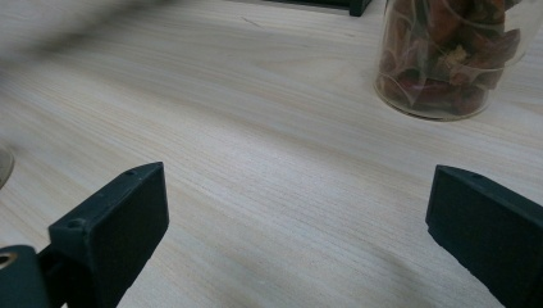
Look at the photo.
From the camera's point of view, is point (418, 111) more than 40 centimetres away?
no
